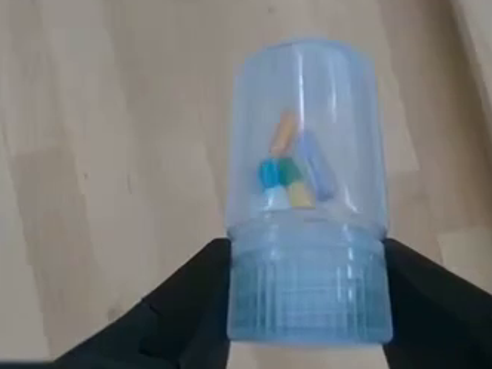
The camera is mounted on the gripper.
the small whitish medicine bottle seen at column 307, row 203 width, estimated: 0.03 m
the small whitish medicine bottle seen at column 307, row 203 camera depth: 0.09 m
